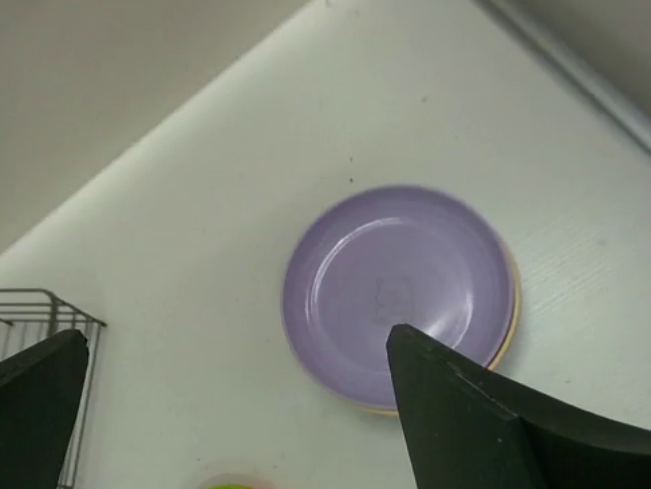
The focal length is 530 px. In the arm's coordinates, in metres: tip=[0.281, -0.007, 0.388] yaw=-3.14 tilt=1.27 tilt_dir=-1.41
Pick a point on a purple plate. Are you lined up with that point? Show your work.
Purple plate: at (395, 255)
Where the gripper would land if lowered vertically: (447, 423)
Offset right in the image ~ -0.024 m
Offset up in the image ~ 0.152 m
Image right, in the arm's axes = (cos(yaw), sin(yaw)) = (cos(-3.14), sin(-3.14)) = (-1.000, -0.002)
Image up, in the arm's axes = (-sin(yaw), cos(yaw)) = (0.002, -1.000)
Move = offset right * image right + offset up * image up = -0.024 * (-1.000, -0.002) + 0.152 * (0.002, -1.000) = (0.024, -0.152) m
New position = tip + move = (0.281, -0.007) + (0.024, -0.152) = (0.305, -0.159) m
Distance to move = sqrt(0.024**2 + (-0.152)**2) = 0.154 m
Lined up (within 0.02 m)? 0.154 >= 0.02, so no
